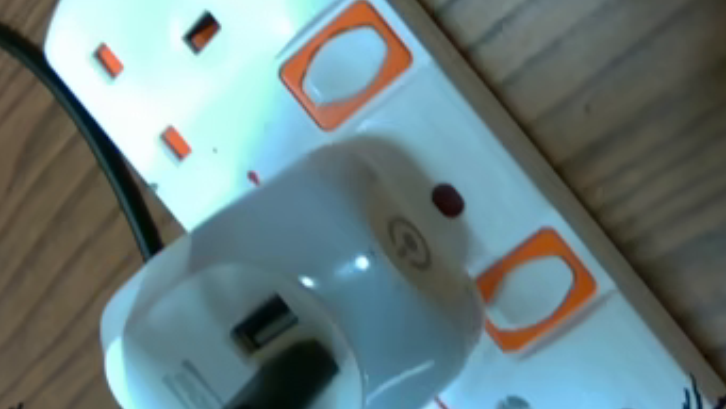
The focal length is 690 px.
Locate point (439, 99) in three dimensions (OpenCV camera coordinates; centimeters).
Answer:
(1.4, -2.0, 12.8)

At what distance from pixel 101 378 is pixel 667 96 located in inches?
7.10

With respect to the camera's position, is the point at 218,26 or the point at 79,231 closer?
the point at 218,26

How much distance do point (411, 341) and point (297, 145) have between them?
48mm

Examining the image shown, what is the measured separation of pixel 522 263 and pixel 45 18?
0.446 ft

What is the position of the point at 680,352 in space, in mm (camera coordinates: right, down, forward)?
(62, 29, 135)

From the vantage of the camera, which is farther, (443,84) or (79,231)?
(79,231)

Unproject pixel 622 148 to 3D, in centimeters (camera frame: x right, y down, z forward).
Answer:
(5.2, -1.1, 13.8)

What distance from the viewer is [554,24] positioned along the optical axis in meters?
0.136

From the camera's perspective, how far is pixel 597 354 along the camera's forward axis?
0.427ft

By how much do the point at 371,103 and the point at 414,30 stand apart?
1.6cm

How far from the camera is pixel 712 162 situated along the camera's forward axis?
0.438 feet

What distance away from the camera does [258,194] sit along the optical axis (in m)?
0.112

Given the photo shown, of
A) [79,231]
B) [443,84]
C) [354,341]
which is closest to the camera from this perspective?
[354,341]

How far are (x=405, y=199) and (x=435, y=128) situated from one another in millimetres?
18

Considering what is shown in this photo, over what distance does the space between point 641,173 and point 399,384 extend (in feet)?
0.226

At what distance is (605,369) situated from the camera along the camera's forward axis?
13.0 centimetres

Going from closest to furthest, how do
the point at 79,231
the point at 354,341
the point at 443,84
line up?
the point at 354,341, the point at 443,84, the point at 79,231

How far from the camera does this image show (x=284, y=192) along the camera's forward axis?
0.108 metres

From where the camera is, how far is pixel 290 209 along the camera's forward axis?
0.106m

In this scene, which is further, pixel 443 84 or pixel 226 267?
pixel 443 84

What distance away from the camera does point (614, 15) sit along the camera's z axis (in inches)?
5.18

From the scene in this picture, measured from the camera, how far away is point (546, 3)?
135mm
